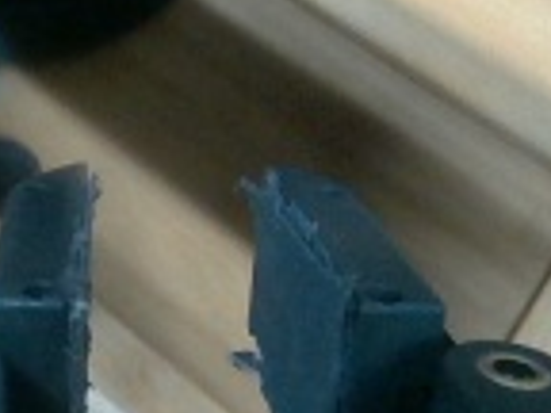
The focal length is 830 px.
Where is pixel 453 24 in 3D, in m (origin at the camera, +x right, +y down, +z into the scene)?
(0.024, -0.025, 0.122)

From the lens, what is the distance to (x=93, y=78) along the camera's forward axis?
0.341 metres

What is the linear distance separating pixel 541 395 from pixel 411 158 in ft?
0.971

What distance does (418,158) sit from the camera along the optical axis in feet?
1.204

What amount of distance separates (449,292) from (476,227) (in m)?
0.035

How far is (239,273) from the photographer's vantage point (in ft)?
1.016

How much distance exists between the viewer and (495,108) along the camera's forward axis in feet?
0.413

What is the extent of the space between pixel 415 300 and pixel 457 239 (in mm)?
276

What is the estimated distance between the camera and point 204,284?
30.3 centimetres

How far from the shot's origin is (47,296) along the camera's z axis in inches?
2.95

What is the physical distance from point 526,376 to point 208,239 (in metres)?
0.240

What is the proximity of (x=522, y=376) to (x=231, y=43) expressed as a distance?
0.309 m

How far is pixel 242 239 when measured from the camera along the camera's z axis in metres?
0.317

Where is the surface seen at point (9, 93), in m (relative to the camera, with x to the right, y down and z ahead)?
(-0.107, -0.046, 0.323)

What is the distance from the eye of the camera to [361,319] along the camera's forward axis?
78mm

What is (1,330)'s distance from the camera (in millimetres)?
73

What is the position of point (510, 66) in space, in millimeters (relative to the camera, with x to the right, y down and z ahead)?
(31, -19, 122)
